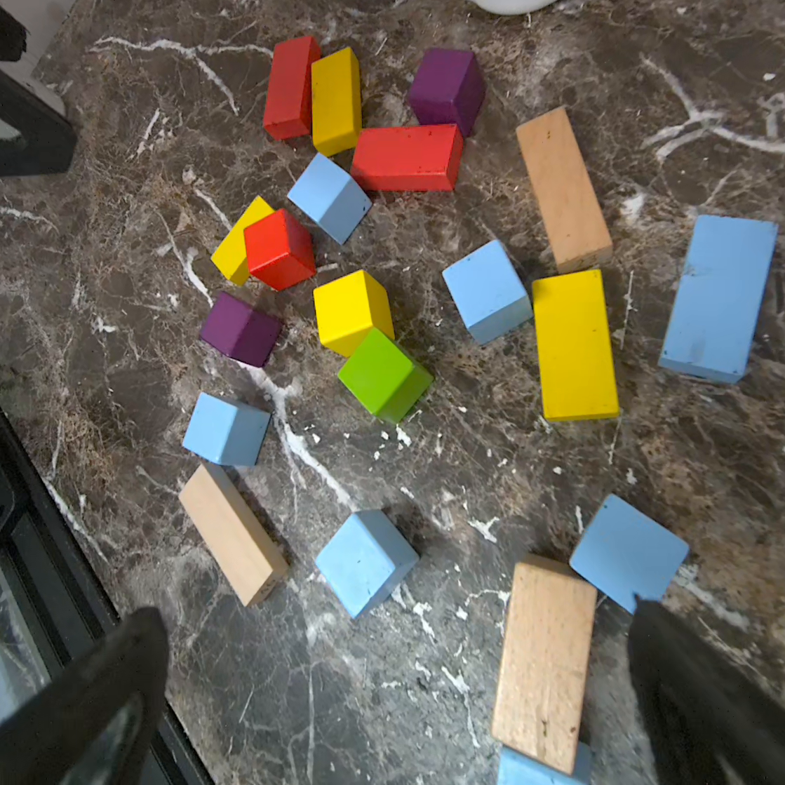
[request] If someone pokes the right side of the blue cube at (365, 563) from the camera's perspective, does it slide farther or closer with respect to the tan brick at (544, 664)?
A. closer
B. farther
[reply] B. farther
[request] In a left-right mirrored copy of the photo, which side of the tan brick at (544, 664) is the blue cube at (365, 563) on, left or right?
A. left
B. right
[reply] B. right
